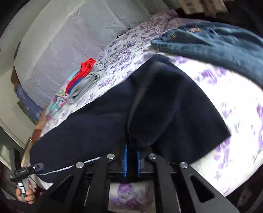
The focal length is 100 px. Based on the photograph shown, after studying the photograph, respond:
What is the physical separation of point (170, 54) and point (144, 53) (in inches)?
7.35

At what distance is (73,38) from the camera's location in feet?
2.053

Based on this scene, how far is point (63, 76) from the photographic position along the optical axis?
0.862m

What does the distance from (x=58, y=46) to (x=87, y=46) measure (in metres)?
0.340

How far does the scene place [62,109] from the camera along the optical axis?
0.538 meters

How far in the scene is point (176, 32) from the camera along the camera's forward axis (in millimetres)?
212

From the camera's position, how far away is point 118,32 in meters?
0.623

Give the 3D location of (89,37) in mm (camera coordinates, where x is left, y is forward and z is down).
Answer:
(365, 638, -640)

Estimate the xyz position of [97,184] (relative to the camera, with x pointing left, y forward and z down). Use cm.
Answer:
(1.9, 4.4, 4.1)

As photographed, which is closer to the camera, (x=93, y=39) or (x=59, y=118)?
(x=59, y=118)

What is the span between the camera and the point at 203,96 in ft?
0.290

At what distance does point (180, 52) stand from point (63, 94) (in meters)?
0.740

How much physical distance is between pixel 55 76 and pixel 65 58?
256 millimetres

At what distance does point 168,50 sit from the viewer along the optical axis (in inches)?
8.35

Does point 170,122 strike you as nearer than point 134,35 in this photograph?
Yes

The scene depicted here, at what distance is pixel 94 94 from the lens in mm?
325

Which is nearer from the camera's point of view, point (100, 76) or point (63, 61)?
point (100, 76)
